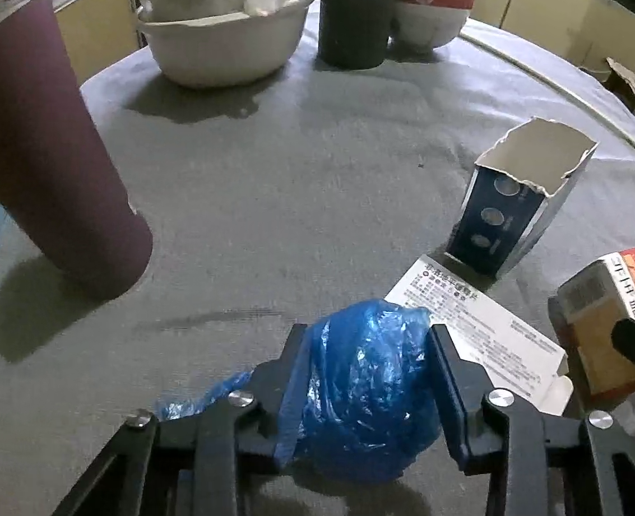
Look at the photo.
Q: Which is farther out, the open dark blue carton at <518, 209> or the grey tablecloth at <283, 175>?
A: the grey tablecloth
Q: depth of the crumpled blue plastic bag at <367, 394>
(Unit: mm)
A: 102 mm
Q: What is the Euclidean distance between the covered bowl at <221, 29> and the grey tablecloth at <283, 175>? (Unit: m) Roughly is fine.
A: 0.13 m
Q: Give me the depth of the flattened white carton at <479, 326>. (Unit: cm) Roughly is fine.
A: 16 cm
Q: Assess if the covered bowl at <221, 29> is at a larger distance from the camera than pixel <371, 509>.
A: yes
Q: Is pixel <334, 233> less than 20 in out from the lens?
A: yes
